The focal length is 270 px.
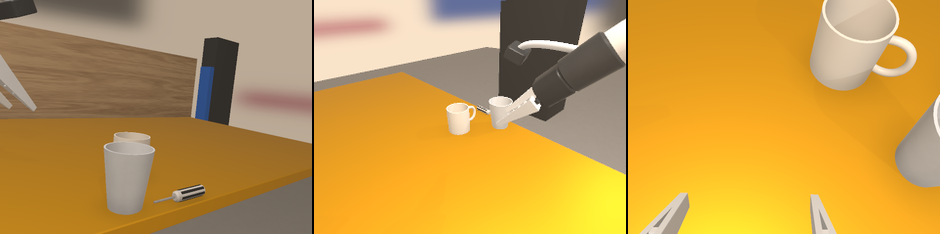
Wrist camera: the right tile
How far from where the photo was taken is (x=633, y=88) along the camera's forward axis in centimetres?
32.3

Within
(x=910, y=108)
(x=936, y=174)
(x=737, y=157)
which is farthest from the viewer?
(x=910, y=108)

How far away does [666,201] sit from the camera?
0.270 meters

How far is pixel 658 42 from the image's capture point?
35.5 cm

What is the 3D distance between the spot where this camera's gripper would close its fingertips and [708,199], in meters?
0.155

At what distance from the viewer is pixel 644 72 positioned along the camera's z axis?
13.14 inches

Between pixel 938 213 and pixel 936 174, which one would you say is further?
pixel 938 213

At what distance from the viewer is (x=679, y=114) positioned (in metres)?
0.312

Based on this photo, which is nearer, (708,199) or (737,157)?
(708,199)

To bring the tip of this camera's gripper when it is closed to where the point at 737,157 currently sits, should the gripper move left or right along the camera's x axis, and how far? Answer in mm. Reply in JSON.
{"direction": "left", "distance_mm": 34}

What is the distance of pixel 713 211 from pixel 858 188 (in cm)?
15.3

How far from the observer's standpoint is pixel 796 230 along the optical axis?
0.872 feet

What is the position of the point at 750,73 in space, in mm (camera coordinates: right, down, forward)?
(-43, -56, 343)

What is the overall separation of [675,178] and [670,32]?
20.2cm

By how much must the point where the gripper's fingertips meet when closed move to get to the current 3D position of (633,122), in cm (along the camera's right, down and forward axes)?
(-15.3, -3.6, 16.8)

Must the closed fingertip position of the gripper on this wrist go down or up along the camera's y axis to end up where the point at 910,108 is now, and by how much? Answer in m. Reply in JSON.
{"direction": "up", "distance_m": 0.054}

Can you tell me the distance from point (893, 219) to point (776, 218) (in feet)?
0.392

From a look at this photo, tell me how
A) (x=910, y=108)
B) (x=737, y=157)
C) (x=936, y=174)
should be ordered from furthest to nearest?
(x=910, y=108)
(x=737, y=157)
(x=936, y=174)

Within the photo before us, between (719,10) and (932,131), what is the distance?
31.8 cm

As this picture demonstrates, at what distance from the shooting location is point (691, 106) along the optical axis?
317mm

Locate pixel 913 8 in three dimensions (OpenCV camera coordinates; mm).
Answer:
(199, -168, 412)

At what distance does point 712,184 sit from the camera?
0.280 m

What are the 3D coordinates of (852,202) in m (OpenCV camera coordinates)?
(0.072, 0.090, 0.281)

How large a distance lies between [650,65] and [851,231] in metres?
0.306

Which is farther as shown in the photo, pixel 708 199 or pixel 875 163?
pixel 875 163

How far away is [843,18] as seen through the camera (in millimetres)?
333

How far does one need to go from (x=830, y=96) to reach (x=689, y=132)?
17.4cm
